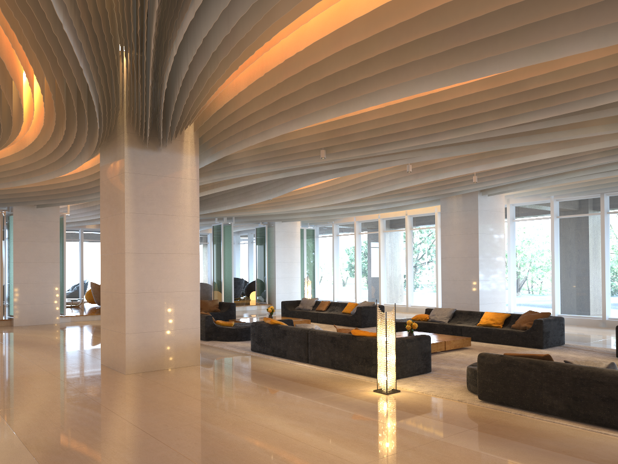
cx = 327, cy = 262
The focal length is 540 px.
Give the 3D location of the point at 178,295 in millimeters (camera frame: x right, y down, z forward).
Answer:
(-2457, 540, 8812)

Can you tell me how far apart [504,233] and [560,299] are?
251 centimetres

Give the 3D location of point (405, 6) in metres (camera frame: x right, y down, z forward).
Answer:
(0.71, -2.31, 4.83)

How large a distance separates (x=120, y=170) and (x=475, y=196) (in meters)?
9.21

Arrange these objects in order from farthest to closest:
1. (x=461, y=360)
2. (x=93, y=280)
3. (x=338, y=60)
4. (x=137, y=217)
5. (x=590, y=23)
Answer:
(x=93, y=280) → (x=461, y=360) → (x=137, y=217) → (x=338, y=60) → (x=590, y=23)

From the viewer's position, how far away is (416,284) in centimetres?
1927

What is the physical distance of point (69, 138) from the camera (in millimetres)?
8954

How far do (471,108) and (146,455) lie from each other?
5783 mm

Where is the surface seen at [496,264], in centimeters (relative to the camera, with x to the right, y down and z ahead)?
(461, 4, 1462)

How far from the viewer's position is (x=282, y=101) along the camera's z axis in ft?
23.0

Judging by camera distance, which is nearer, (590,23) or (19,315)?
(590,23)

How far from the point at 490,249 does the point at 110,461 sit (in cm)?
1193

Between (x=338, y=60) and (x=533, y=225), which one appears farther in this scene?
(x=533, y=225)

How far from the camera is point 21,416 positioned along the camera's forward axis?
593cm

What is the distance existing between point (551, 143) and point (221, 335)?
7.65m

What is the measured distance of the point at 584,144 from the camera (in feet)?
28.7

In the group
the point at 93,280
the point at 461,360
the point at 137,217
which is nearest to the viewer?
the point at 137,217

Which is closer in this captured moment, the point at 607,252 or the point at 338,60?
the point at 338,60

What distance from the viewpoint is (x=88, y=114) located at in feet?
29.7

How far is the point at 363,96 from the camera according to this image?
638 centimetres

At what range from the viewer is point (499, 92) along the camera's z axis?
22.2 feet

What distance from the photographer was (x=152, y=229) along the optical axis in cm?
856

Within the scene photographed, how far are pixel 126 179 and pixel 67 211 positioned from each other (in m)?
10.2
